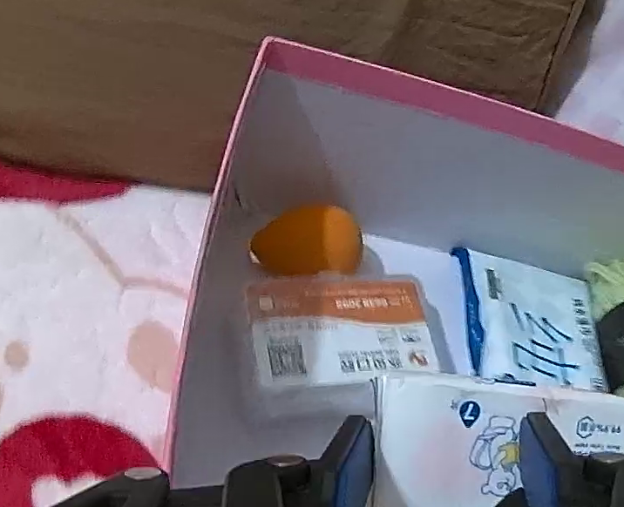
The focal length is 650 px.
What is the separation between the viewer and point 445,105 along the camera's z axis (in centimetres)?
26.9

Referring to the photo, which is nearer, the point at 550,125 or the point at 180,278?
the point at 550,125

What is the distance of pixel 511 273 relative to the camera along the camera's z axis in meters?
0.33

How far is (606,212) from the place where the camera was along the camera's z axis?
308mm

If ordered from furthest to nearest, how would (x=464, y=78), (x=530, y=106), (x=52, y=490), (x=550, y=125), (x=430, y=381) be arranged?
(x=530, y=106)
(x=464, y=78)
(x=550, y=125)
(x=52, y=490)
(x=430, y=381)

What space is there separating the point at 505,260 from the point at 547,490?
0.26m

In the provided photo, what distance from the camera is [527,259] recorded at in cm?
34.7

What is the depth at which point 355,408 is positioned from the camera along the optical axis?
28.0cm

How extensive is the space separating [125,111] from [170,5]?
0.06 meters

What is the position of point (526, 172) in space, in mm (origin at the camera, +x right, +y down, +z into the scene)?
(101, -39, 295)

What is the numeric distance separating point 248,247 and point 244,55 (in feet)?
0.31

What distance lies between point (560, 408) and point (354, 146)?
169mm

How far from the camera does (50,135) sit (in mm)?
303

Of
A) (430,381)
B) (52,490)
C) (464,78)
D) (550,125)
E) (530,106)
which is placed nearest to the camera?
(430,381)

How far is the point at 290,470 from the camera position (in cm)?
10.6

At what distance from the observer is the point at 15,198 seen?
0.30 m

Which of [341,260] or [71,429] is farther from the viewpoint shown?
[341,260]

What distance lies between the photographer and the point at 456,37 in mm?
280

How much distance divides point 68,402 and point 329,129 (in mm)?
165

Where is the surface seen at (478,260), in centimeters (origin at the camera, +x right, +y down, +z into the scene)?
(8.7, 0.4, 33.5)

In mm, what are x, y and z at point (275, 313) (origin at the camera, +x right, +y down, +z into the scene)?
(-15, 25, 272)

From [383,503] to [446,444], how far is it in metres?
0.02

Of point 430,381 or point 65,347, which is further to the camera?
point 65,347
